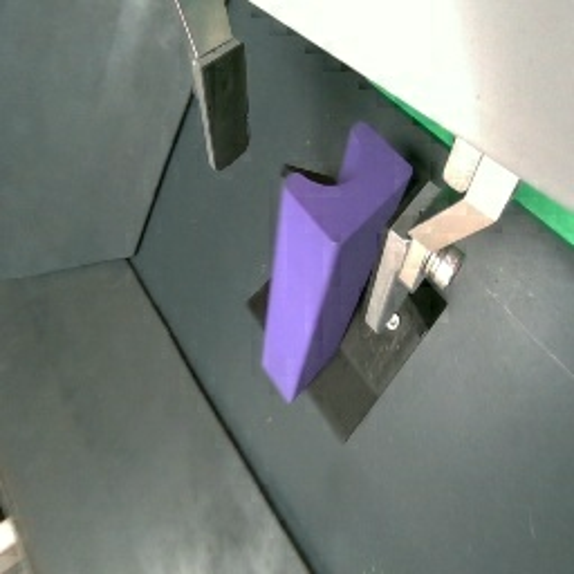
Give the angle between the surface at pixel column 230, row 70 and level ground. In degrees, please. about 86 deg
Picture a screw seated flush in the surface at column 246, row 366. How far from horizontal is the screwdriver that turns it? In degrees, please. about 90 deg
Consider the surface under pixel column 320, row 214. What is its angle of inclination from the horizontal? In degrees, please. about 53 deg
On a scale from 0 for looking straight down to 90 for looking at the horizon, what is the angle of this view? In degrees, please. about 32 deg
